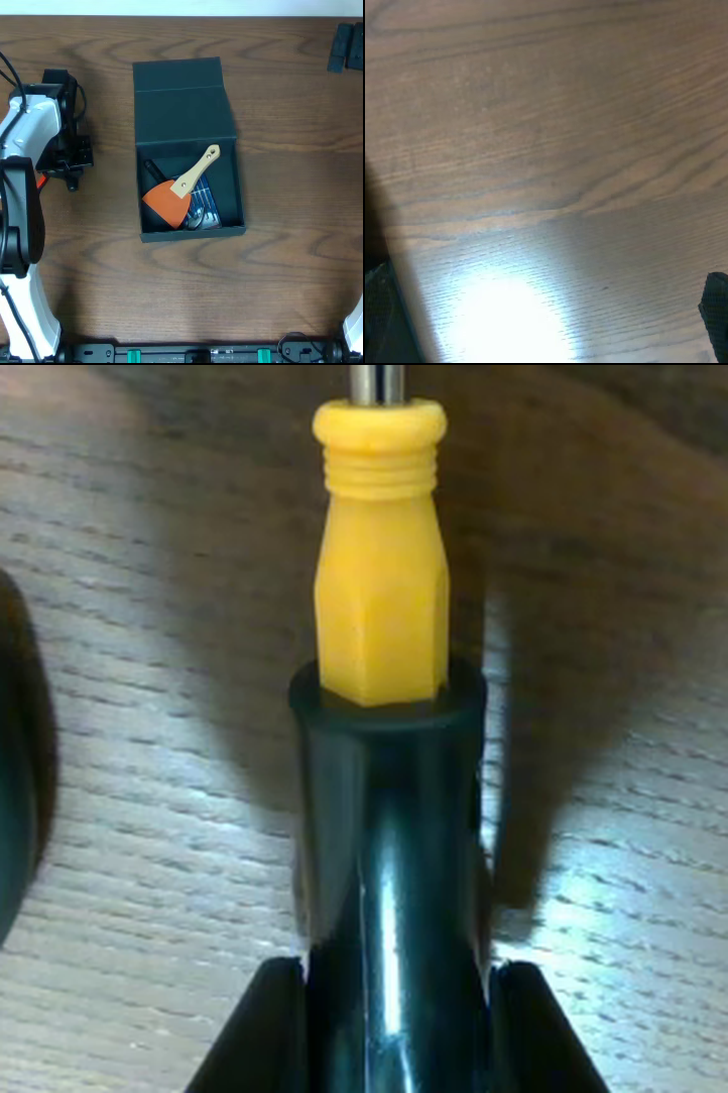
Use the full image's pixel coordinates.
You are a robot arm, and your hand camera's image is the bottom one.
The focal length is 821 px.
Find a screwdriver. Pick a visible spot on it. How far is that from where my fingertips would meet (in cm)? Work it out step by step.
Where the fingertips would meet: pixel (408, 1008), depth ≈ 9.5 cm
Screwdriver: pixel (382, 542), depth ≈ 6.4 cm
Forward = object depth − fingertip depth = 6.4 − 9.5 = -3.1 cm
Right of the fingertips ≈ -0.2 cm
Down from the fingertips ≈ -4.8 cm
Distance = √(forward² + right² + down²) = √((-3.1)² + (-0.2)² + (-4.8)²) = 5.7 cm
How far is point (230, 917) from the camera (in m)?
0.11
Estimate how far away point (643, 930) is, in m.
0.10
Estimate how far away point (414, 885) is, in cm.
7.2
